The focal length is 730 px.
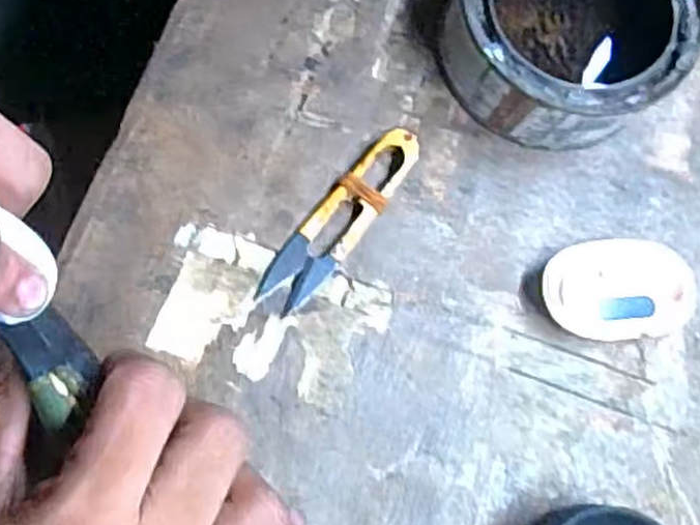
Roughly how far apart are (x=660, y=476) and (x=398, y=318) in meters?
0.125

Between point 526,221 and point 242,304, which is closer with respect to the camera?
point 242,304

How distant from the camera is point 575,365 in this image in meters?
0.343

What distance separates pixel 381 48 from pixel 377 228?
92 mm

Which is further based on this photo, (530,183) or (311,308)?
(530,183)

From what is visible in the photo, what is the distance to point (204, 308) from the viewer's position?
0.317m

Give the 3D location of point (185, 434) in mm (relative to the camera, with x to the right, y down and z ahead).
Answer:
(-47, 48, 205)

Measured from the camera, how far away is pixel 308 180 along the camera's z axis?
1.110 ft

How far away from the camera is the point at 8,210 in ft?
0.667

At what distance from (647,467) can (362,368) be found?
12.5 centimetres

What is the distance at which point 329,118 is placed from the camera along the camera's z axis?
1.144 ft

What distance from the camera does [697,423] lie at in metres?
0.346

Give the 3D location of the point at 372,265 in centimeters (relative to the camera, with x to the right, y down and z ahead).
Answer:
(0.8, 0.1, 33.7)

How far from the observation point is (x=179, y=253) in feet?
1.050

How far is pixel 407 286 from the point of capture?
0.337 metres

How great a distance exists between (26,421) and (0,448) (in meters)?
0.010

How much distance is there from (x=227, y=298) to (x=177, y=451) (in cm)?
12.4

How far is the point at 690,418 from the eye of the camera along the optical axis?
13.62 inches

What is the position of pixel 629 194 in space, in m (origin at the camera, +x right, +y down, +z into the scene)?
(0.127, -0.033, 0.368)

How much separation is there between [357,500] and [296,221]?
0.121 m
